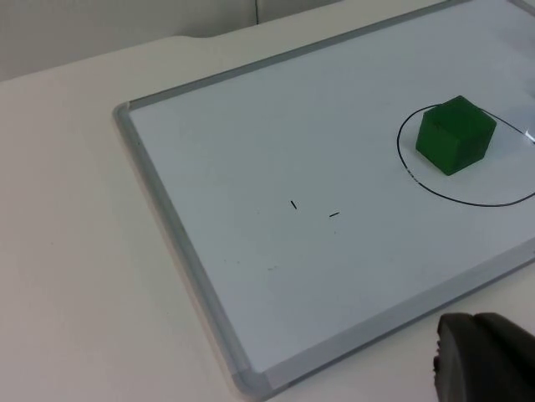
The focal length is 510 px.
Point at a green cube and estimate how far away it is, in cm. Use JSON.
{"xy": [454, 133], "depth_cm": 48.6}
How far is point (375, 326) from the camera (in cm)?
41.7
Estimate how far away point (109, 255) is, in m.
0.47
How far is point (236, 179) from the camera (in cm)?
53.2
